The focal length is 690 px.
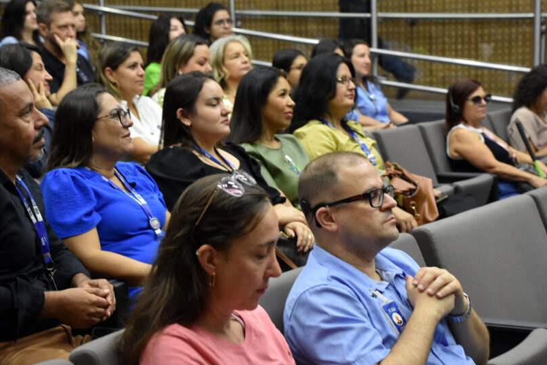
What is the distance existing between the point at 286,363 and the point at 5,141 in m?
1.05

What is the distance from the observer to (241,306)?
1399mm

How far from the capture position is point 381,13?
6.47m

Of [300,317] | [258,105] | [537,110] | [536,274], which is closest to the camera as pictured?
[300,317]

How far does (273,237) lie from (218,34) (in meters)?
4.45

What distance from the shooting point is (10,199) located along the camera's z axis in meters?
1.90

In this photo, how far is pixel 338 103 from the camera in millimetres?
3685

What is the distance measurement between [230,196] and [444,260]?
3.56 feet

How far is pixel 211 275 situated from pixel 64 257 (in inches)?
34.1

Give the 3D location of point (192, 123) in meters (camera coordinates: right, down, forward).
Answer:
(-0.32, -0.24, 2.78)

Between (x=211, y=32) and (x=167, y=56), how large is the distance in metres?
1.52

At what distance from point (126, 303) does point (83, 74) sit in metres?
2.87

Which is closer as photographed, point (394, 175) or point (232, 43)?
point (394, 175)

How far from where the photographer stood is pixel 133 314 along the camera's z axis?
1365 mm

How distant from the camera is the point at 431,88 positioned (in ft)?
20.8

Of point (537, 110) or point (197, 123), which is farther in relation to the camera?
point (537, 110)

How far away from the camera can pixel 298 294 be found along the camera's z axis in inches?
65.9

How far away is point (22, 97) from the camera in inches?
79.4

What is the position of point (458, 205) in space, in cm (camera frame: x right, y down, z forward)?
(100, 12, 371)

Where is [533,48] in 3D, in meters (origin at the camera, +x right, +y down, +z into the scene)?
(2.24, -1.15, 5.95)

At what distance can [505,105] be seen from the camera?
609 centimetres

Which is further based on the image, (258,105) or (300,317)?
(258,105)

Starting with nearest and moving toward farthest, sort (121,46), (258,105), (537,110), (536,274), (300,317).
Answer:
(300,317) → (536,274) → (258,105) → (121,46) → (537,110)
